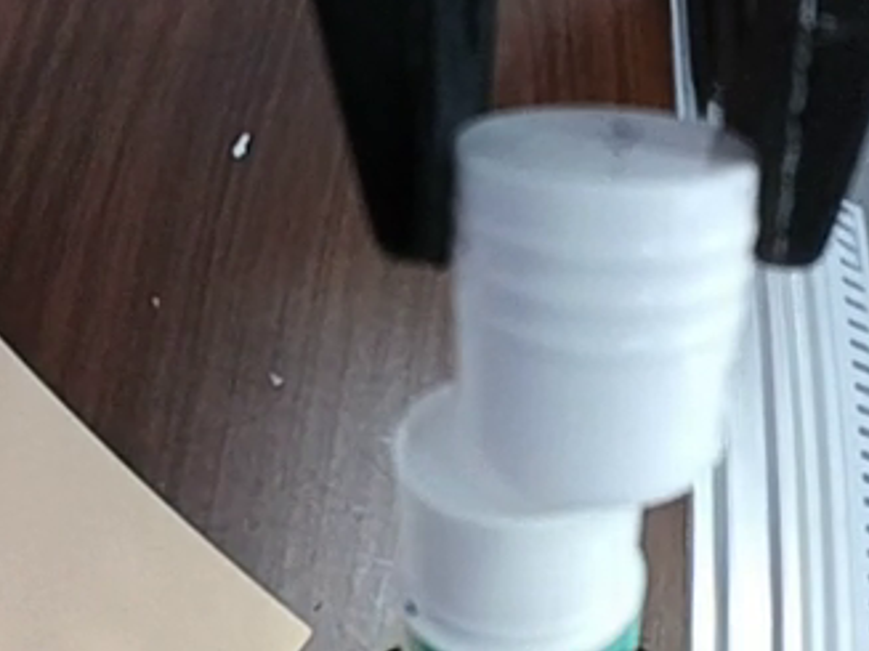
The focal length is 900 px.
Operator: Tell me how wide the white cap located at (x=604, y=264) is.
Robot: approx. 1.7 cm
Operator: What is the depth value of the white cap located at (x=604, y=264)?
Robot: approx. 4.7 cm
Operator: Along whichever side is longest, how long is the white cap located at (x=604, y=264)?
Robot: approx. 2.4 cm
